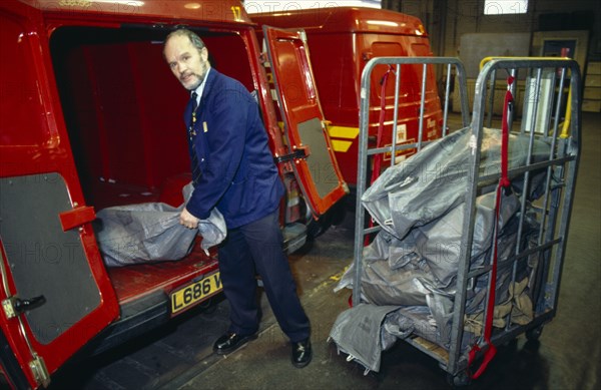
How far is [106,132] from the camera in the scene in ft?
15.7

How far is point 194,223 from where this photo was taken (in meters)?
2.42

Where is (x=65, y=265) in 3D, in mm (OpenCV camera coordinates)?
(-1067, 319, 1986)

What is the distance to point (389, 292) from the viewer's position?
2613 millimetres

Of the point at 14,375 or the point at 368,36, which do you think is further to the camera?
the point at 368,36

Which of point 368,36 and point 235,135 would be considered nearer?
point 235,135

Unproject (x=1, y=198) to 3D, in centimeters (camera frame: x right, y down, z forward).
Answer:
(-120, 1, 175)

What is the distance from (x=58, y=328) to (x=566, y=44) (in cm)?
1644

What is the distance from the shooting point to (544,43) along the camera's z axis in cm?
1416

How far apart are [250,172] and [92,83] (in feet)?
9.91

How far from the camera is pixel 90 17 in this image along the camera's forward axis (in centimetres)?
212

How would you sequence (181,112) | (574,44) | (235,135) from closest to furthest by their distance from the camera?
(235,135) → (181,112) → (574,44)

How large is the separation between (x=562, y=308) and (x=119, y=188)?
435 cm

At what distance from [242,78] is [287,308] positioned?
2.13 metres

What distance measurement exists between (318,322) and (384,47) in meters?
3.11

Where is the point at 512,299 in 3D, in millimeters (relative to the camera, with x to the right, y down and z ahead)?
(1299, 639, 2680)

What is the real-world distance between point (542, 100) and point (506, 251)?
896 millimetres

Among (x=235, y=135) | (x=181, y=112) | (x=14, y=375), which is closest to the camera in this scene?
(x=14, y=375)

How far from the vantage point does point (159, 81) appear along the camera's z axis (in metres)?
4.42

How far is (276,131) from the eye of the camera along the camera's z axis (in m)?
3.18

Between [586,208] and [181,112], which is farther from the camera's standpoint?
[586,208]

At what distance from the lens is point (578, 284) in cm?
385

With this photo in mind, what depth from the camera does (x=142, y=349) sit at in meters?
3.09
